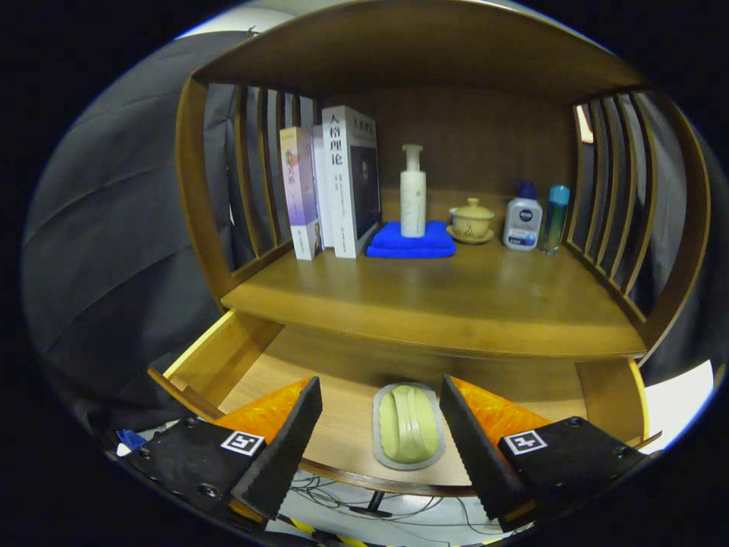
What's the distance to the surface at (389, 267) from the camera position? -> roughly 0.343m
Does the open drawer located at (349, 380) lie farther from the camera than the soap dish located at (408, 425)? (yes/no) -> yes
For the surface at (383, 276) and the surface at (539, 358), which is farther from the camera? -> the surface at (383, 276)
